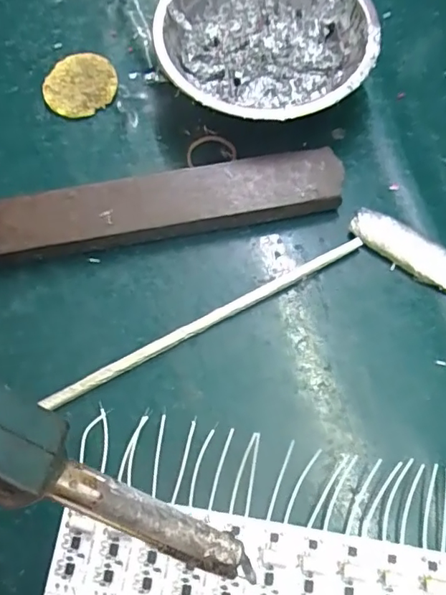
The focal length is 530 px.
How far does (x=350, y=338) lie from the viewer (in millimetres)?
280

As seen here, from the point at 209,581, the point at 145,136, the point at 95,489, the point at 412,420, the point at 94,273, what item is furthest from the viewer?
the point at 145,136

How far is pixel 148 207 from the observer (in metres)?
0.293

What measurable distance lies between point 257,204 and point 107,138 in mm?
108

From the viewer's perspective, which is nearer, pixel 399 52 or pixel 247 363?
pixel 247 363

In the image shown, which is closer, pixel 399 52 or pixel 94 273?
pixel 94 273

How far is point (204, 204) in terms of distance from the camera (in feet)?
0.952

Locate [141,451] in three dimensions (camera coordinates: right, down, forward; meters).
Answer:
(-0.039, 0.074, 0.251)

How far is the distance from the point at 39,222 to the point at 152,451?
139mm

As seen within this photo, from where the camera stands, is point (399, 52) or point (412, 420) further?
point (399, 52)

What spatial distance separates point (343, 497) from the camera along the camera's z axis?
24.9 cm

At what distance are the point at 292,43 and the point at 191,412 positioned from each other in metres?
0.237

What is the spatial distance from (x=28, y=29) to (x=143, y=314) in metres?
0.230

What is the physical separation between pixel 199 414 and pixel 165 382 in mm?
25

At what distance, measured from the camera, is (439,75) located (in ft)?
1.119

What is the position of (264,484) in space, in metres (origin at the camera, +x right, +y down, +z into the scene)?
(0.020, 0.088, 0.248)

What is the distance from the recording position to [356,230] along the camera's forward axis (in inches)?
11.64

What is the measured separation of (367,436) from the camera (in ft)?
0.857

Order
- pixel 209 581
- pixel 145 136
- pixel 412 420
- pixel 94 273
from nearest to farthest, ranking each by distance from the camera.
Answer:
pixel 209 581 < pixel 412 420 < pixel 94 273 < pixel 145 136

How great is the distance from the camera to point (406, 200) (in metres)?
0.309

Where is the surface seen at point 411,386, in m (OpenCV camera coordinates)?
(0.095, 0.045, 0.270)

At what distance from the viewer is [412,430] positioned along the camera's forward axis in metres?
0.263

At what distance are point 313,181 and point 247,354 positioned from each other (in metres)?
0.103
